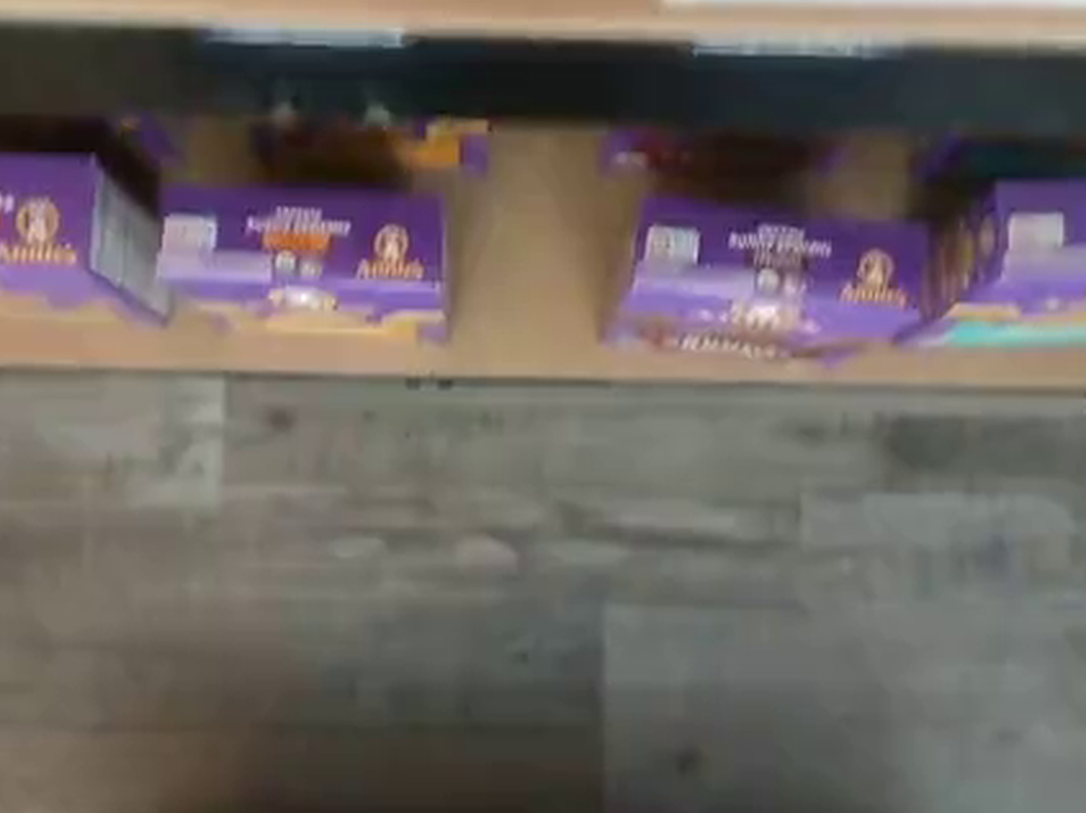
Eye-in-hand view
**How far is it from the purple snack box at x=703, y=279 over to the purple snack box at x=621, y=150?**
19.2 centimeters

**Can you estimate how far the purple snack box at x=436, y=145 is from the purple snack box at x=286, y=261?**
17.7 centimeters

